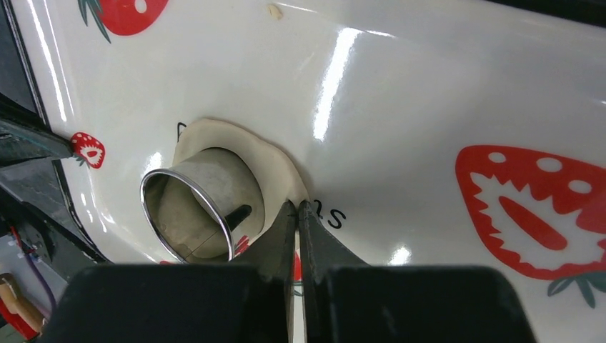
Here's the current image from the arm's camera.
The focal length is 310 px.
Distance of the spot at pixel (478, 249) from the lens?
4.6 inches
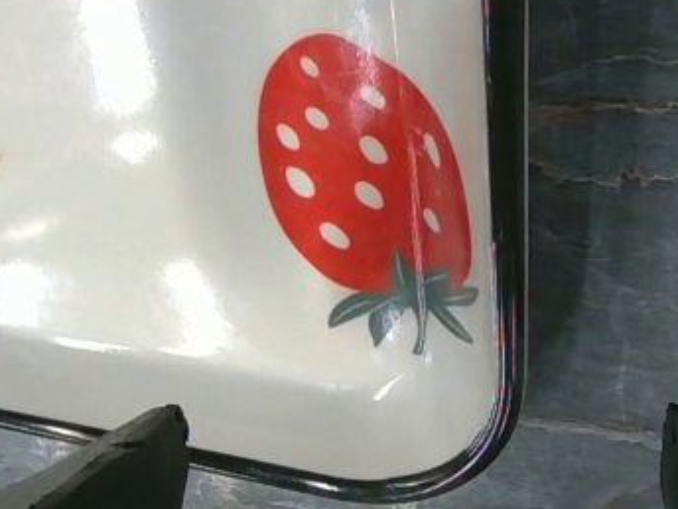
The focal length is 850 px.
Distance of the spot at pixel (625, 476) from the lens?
7.0 inches
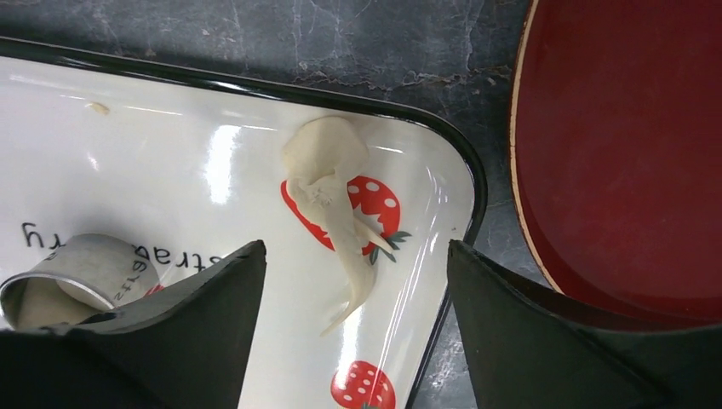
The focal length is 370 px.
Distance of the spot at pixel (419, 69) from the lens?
6.0 inches
